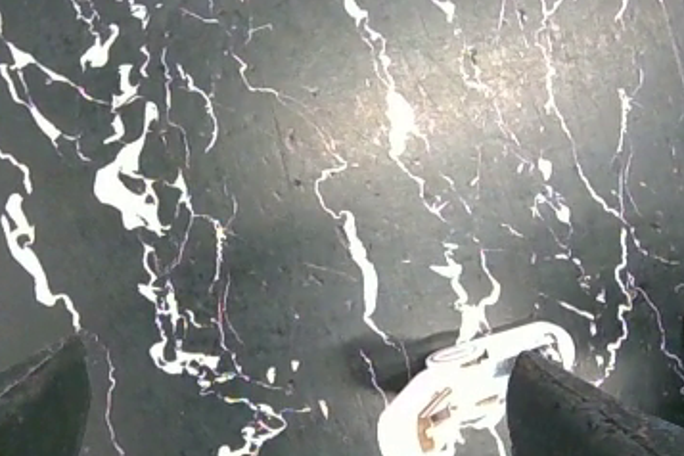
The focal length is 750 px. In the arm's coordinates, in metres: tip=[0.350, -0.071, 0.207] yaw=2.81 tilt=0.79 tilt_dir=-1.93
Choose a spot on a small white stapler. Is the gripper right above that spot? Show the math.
Small white stapler: pixel (470, 389)
Spot straight below the gripper: (289, 278)
Gap right in the image ≈ 0.077 m
Gap up in the image ≈ -0.045 m
Image right, in the arm's axes = (cos(yaw), sin(yaw)) = (cos(2.81), sin(2.81)) = (-0.946, 0.326)
Image up, in the arm's axes = (-sin(yaw), cos(yaw)) = (-0.326, -0.946)
Move = gap right · image right + gap up · image up = 0.077 · (-0.946, 0.326) + (-0.045) · (-0.326, -0.946) = (-0.058, 0.068) m
Goal = tip + move = (0.350, -0.071) + (-0.058, 0.068) = (0.292, -0.003) m
Distance to move = √((-0.058)² + 0.068²) = 0.089 m
Lined up (within 0.02 m)? 0.089 ≥ 0.02, so no
